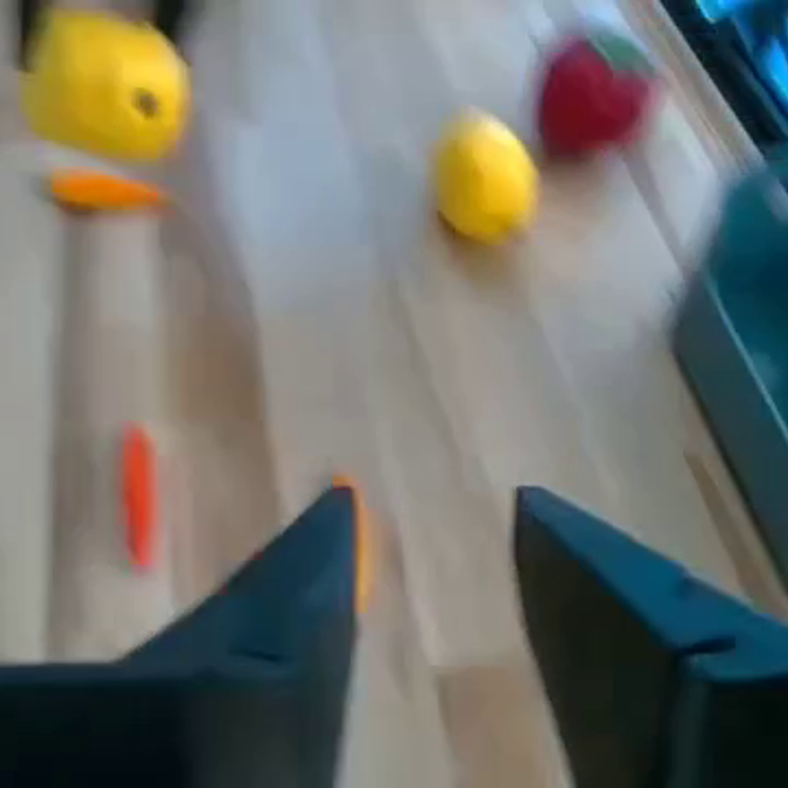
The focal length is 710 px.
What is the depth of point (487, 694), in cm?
25.5
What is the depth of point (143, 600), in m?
0.256
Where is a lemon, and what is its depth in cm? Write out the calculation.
Position in the image: (487, 174)
Endpoints: (485, 114), (485, 241)
Size in pixels = 241 - 114 = 127 px
True size ~ 6.3 cm
Depth = focal length * true size / size in pixels = 710 * 6.3 / 127 = 35.2 cm
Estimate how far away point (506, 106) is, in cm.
42.7
